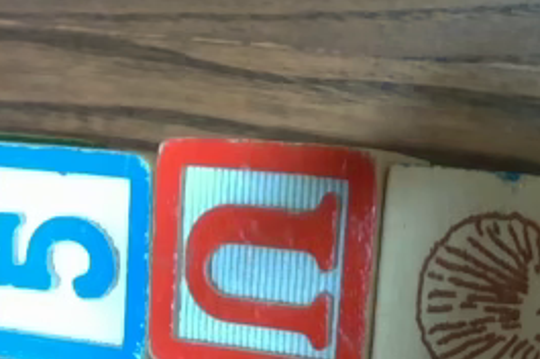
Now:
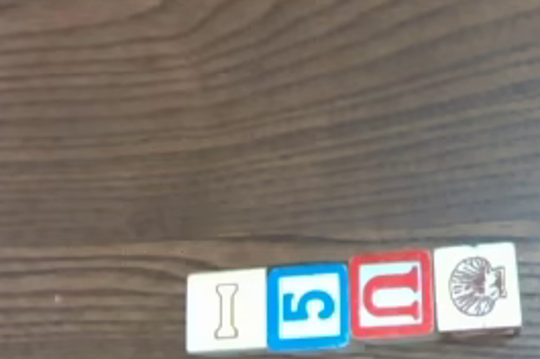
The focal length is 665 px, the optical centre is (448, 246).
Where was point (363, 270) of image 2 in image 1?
[193, 183]
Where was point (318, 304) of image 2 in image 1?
[77, 257]
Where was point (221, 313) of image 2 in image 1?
out of view
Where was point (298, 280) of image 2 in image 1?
[33, 182]
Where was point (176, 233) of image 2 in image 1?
out of view
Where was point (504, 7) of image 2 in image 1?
out of view
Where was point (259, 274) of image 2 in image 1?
out of view
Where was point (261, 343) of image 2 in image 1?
out of view
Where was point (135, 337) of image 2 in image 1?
out of view
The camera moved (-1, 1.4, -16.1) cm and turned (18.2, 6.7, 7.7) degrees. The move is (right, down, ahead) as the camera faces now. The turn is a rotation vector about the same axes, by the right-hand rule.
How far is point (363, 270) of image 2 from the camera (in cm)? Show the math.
In image 1: (193, 183)
Lens distortion: small
Corrected for the turn = (193, 183) rotated by (-18.2, -6.7, -7.7) degrees = (98, 443)
Parallax in x = 98 − 363 = -265 px
Pixels from centre = 98 − 448 = -350 px
Depth = (focal length × move right − pixels from centre × move ahead) / parallax = (665 × (-1) − (-350) × (-16.1)) / (-265) = (-665 − 5635) / (-265) = -6300 / (-265) = 23.8 cm
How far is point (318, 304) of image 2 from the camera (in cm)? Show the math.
In image 1: (77, 257)
Lens distortion: small
Corrected for the turn = (77, 257) rotated by (-18.2, -6.7, -7.7) degrees = (-45, 552)
Parallax in x = -45 − 318 = -363 px
Pixels from centre = -45 − 448 = -493 px
Depth = (focal length × move right − pixels from centre × move ahead) / parallax = (665 × (-1) − (-493) × (-16.1)) / (-363) = (-665 − 7937.3) / (-363) = -8602.3 / (-363) = 23.7 cm
